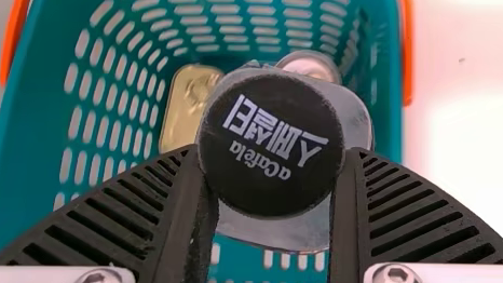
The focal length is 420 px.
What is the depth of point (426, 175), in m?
0.32
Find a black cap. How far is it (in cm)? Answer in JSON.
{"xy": [271, 140], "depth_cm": 10.8}
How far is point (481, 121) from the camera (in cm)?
32.3
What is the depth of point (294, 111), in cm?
10.9
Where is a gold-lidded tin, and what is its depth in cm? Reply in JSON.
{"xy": [193, 82], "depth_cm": 43.2}
